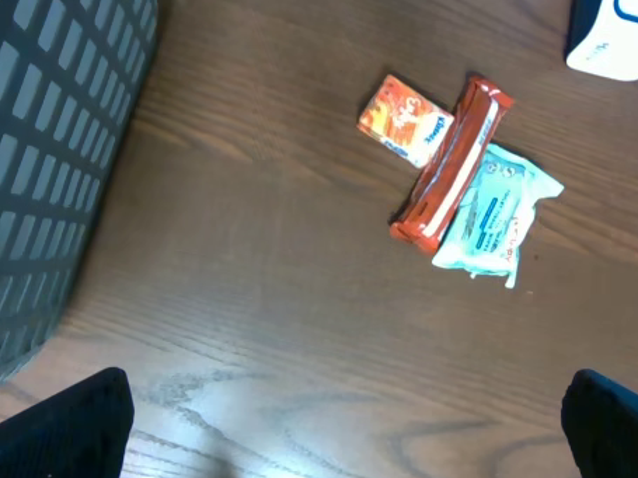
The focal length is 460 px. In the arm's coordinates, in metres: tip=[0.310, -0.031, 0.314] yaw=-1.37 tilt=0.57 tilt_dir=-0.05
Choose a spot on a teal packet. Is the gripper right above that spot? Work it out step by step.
Teal packet: pixel (497, 209)
Going straight down, the gripper lands at: (286, 304)
Offset right in the picture ≈ 0.191 m
Offset up in the picture ≈ 0.090 m
Picture right, in the arm's axes = (cos(yaw), sin(yaw)) = (cos(-1.37), sin(-1.37)) = (0.199, -0.980)
Picture up, in the arm's axes = (-sin(yaw), cos(yaw)) = (0.980, 0.199)
Move = offset right * picture right + offset up * picture up = 0.191 * (0.199, -0.980) + 0.090 * (0.980, 0.199) = (0.126, -0.169) m
Target = tip + move = (0.310, -0.031) + (0.126, -0.169) = (0.436, -0.200) m
Distance to move = sqrt(0.126^2 + (-0.169)^2) = 0.211 m
Lined up (within 0.02 m)? 0.211 >= 0.02, so no
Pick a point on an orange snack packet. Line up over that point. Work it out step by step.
Orange snack packet: pixel (405, 122)
Going straight down, the gripper lands at: (286, 304)
Offset right in the picture ≈ 0.103 m
Offset up in the picture ≈ 0.167 m
Picture right, in the arm's axes = (cos(yaw), sin(yaw)) = (cos(-1.37), sin(-1.37)) = (0.199, -0.980)
Picture up, in the arm's axes = (-sin(yaw), cos(yaw)) = (0.980, 0.199)
Move = offset right * picture right + offset up * picture up = 0.103 * (0.199, -0.980) + 0.167 * (0.980, 0.199) = (0.184, -0.068) m
Target = tip + move = (0.310, -0.031) + (0.184, -0.068) = (0.494, -0.099) m
Distance to move = sqrt(0.184^2 + (-0.068)^2) = 0.196 m
Lined up to begin with (within 0.02 m)? 0.196 >= 0.02, so no
